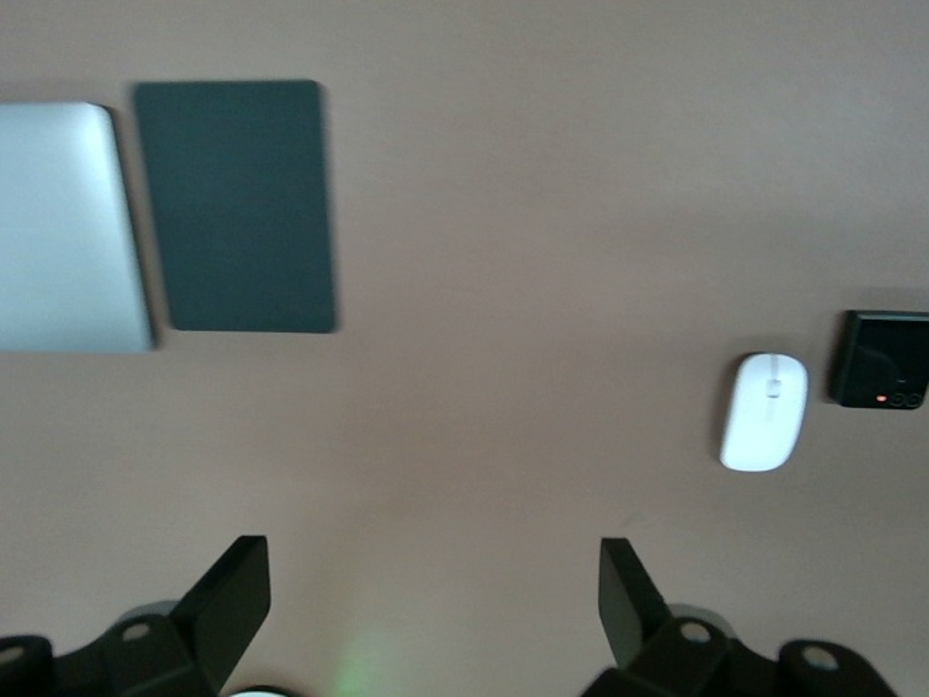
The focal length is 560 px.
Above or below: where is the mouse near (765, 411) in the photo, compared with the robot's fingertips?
above
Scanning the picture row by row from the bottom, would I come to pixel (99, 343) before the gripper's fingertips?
no
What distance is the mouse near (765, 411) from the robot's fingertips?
roughly 41.0 cm
